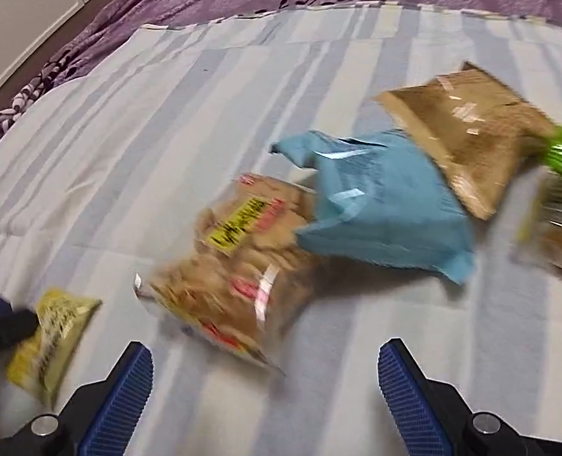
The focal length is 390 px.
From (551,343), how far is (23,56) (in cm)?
88.6

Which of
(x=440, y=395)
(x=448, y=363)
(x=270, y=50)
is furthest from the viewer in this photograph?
(x=270, y=50)

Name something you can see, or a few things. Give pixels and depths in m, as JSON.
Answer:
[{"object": "brown pack", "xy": [469, 130], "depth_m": 0.157}, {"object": "blue pack", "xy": [386, 206], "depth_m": 0.139}]

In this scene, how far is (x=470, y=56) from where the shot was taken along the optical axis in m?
0.272

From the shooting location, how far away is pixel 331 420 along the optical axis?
14.4cm

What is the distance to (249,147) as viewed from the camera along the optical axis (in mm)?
263

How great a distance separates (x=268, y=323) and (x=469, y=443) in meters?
0.091

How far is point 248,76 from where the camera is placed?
0.335 meters

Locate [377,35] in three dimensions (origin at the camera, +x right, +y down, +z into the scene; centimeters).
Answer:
(12.0, -23.6, 42.8)

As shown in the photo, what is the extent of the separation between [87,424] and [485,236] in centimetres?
17.6

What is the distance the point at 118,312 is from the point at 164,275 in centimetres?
6.6

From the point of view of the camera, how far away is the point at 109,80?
449 millimetres

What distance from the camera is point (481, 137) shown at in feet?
0.508

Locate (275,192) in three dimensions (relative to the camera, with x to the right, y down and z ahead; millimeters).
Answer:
(-2, -16, 177)

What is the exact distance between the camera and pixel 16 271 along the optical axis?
0.775 ft

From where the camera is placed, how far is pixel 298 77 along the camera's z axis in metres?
0.312

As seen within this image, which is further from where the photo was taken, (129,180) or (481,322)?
(129,180)

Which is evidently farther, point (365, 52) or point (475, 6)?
point (475, 6)
